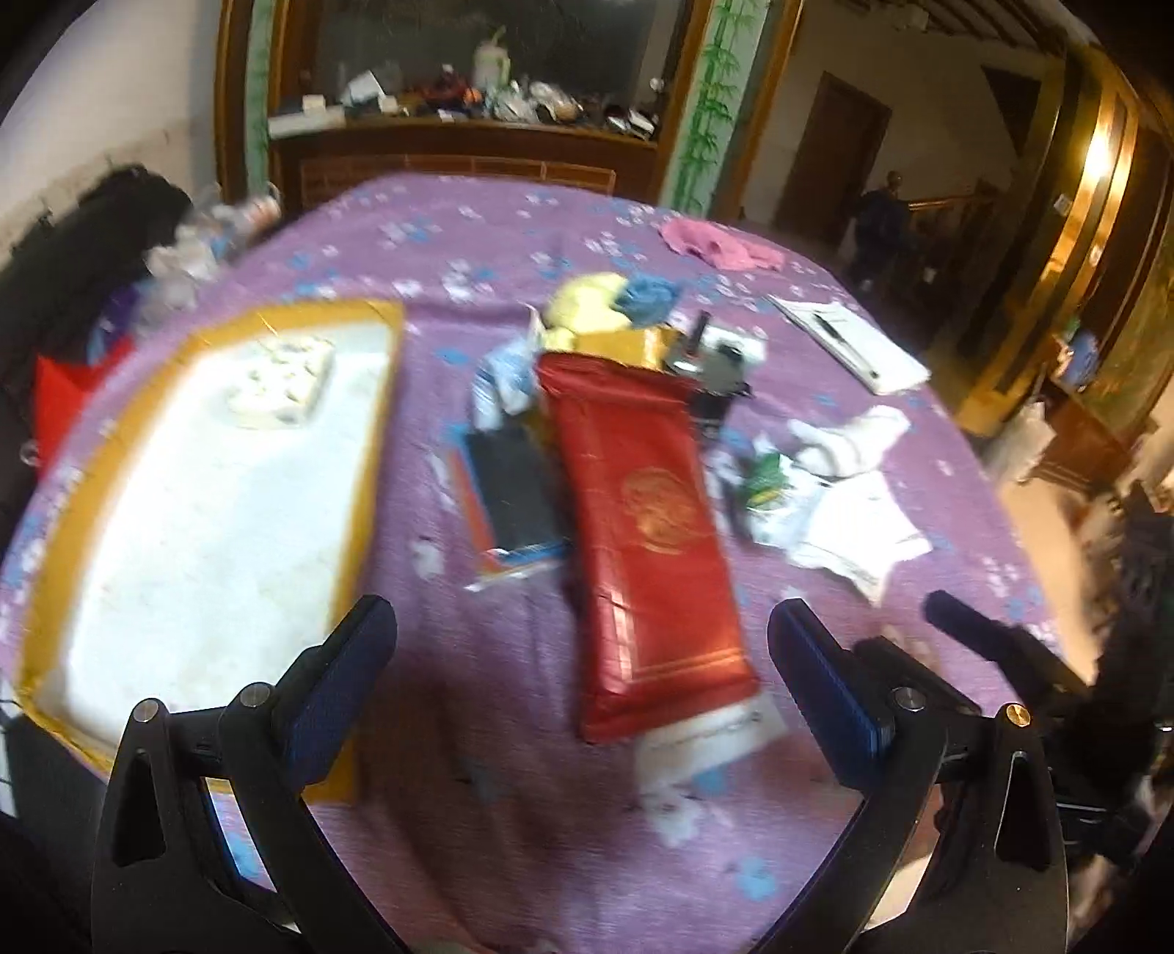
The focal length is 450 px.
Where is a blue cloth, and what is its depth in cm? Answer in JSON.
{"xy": [650, 296], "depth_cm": 28.4}
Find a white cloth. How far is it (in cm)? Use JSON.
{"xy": [853, 448], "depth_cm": 26.2}
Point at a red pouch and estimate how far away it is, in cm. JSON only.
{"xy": [662, 641], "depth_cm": 15.8}
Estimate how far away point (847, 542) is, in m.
0.241
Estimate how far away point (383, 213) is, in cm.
49.9
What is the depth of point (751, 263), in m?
0.591
